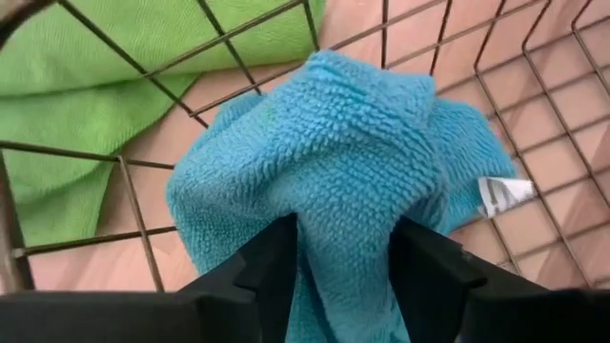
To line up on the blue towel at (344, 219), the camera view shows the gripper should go up.
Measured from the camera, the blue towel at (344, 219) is 0.09 m away.
